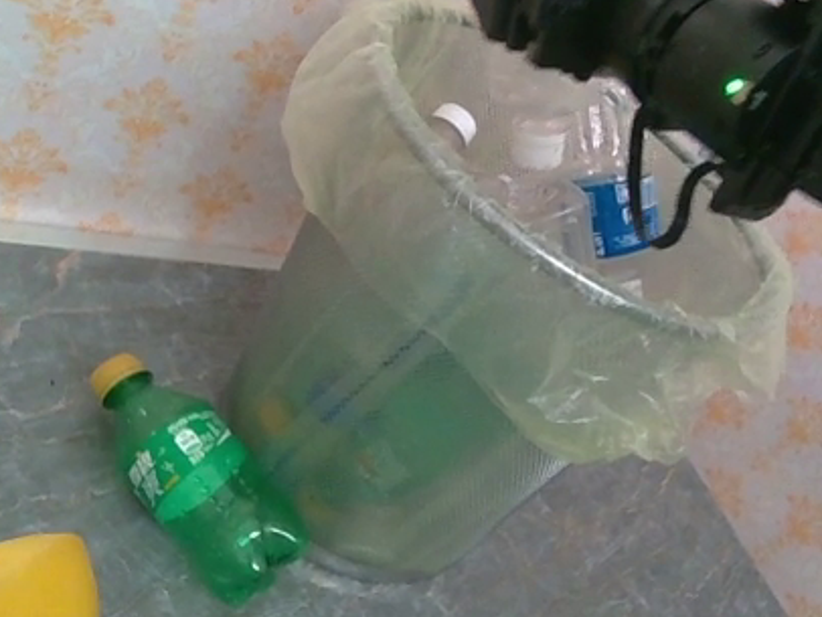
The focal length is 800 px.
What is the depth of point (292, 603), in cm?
46.7
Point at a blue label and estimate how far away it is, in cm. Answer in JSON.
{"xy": [618, 213], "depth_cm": 49.7}
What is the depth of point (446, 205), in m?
0.335
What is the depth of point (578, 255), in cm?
50.3
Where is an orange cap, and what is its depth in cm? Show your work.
Position in the image: (116, 373)
Endpoints: (94, 387), (136, 357)
Span in pixels = √((136 - 94)² + (387 - 357)²) = 52 px
Actual span ≈ 2.9 cm
Distance from the camera = focal length · actual span / span in pixels = 800 · 2.9 / 52 = 44.6 cm
